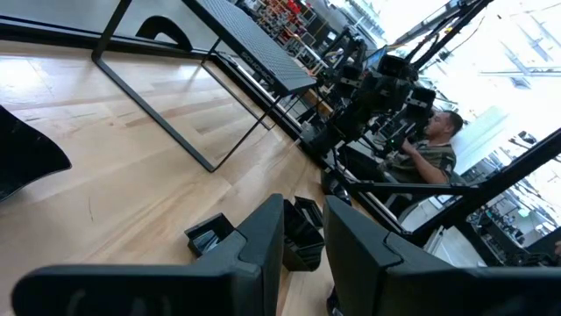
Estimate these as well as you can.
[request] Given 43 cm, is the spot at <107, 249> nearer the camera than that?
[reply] yep
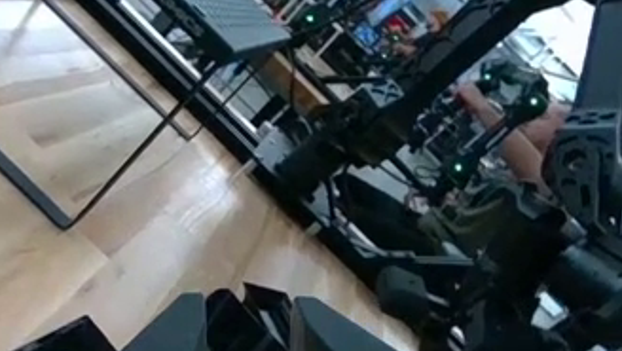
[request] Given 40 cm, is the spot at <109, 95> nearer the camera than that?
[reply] nope
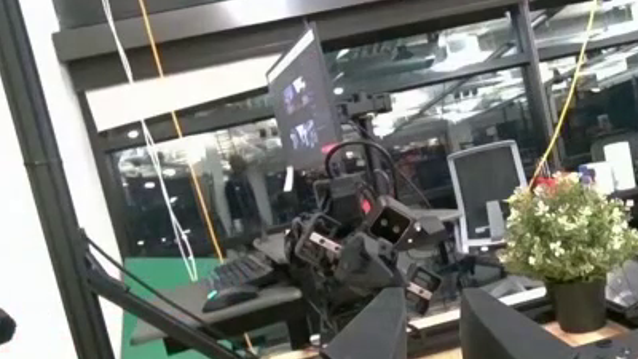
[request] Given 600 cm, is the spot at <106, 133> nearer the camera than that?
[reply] yep
